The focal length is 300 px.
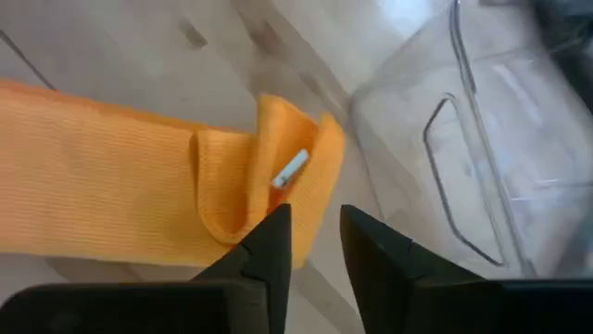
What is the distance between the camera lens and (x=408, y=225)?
22.3 cm

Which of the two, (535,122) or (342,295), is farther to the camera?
(535,122)

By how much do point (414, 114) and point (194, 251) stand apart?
0.622ft

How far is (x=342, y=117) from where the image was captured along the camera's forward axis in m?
0.218

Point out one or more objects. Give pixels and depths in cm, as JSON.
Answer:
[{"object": "orange towel", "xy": [112, 186], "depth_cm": 13.9}, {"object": "small white tag", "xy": [289, 169], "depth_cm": 13.6}]

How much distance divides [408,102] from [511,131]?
11.2cm

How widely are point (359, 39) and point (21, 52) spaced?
0.213 meters

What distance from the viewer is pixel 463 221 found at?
0.785 feet

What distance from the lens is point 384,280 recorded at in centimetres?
6.8

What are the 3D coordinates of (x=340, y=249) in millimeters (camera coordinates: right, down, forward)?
(30, 55, 205)

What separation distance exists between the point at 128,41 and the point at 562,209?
0.378 meters

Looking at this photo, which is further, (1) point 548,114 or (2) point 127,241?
(1) point 548,114

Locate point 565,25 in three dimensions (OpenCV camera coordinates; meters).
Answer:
(0.257, -0.136, 0.285)

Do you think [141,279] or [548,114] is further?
[548,114]

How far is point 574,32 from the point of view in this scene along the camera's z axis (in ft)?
0.929

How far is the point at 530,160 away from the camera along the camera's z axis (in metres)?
0.271

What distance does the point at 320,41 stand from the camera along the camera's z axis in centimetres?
22.1

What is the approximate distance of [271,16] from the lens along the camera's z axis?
21.2 cm
